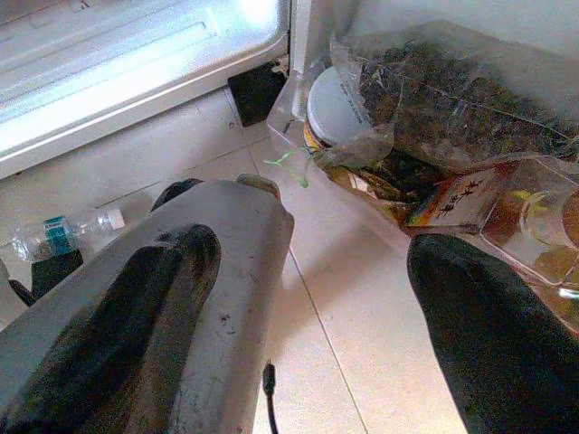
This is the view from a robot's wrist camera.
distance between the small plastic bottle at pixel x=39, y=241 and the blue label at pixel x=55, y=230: 1 inch
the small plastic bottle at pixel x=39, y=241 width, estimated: 2 inches
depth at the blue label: 21 inches
